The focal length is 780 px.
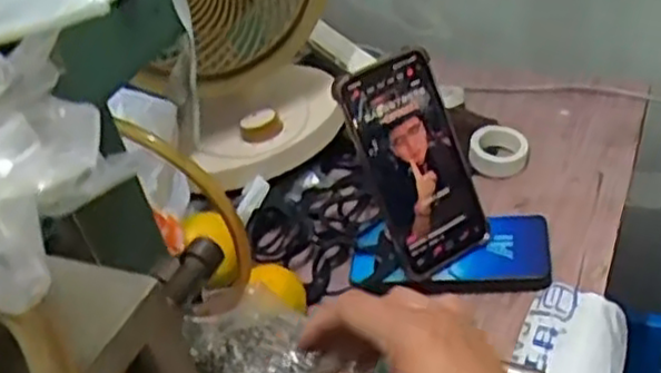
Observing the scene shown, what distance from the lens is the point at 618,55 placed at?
3.343ft

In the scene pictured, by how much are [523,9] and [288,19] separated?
469 millimetres

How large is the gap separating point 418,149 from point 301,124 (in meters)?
0.167

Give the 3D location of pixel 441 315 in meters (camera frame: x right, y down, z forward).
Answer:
(0.056, 0.065, 0.394)

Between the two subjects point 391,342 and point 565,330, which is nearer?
point 391,342

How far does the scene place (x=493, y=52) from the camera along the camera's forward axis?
3.706 ft

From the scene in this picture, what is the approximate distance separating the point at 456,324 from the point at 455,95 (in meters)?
0.480

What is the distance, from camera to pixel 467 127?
2.568 feet

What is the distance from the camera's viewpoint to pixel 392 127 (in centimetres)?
57.9

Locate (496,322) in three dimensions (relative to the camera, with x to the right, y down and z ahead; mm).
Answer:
(130, 106, 607)

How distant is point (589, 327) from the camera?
57.1 cm

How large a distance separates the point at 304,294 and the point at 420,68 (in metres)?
0.197

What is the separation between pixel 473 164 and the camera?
716 millimetres

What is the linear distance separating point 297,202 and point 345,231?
0.192 feet

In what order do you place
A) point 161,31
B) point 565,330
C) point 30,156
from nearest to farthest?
point 30,156, point 161,31, point 565,330

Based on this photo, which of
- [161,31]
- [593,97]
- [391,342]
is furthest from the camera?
[593,97]

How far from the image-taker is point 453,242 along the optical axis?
2.013ft

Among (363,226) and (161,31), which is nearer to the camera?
(161,31)

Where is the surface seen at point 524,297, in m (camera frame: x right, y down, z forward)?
(0.151, 0.087, 0.600)

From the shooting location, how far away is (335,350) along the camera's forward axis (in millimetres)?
413

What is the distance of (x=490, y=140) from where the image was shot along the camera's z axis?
0.725 meters

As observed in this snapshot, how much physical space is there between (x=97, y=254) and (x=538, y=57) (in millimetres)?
856

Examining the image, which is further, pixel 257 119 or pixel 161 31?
pixel 257 119
